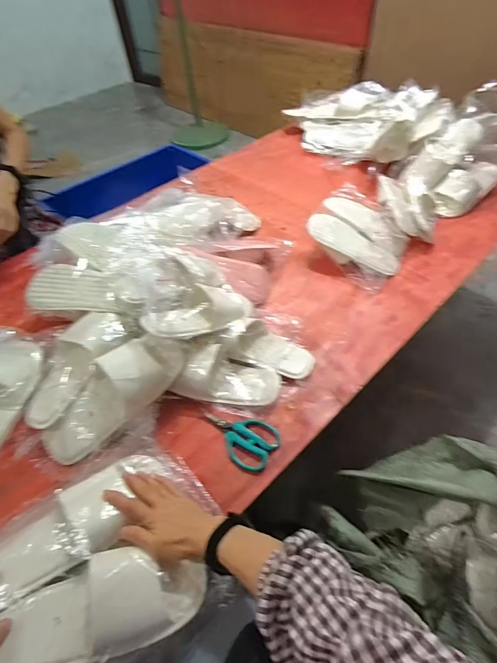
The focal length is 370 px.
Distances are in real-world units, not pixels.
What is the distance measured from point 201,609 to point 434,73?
2335 mm

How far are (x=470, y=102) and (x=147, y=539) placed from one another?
1271 millimetres

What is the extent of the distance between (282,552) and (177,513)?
0.201 m

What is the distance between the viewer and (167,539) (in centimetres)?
49.7

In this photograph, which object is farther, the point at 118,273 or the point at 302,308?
the point at 302,308

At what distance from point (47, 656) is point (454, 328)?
1460 millimetres

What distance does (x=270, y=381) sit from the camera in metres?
0.668

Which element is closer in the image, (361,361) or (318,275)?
(361,361)

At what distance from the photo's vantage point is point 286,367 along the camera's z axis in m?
0.706

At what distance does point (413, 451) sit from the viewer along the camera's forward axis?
28.63 inches

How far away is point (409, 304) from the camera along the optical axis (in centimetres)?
80.9

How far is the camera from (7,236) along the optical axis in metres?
0.881

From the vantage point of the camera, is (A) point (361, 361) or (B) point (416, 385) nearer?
(A) point (361, 361)

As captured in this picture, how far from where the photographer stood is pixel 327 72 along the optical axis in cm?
203.9

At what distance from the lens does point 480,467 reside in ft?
2.117

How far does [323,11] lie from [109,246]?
7.461ft

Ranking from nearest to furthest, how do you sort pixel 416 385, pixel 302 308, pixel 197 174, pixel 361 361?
pixel 361 361 → pixel 302 308 → pixel 197 174 → pixel 416 385

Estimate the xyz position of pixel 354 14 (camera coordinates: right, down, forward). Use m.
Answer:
(0.600, -1.793, 2.107)

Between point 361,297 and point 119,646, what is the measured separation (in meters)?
0.718

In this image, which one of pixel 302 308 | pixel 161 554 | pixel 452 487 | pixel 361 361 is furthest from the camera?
pixel 302 308

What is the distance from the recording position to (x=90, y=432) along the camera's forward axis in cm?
61.8

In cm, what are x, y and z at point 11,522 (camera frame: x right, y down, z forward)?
(-34.5, 27.8, 54.8)

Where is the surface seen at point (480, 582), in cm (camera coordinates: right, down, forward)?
(37.5, 40.5, 58.7)
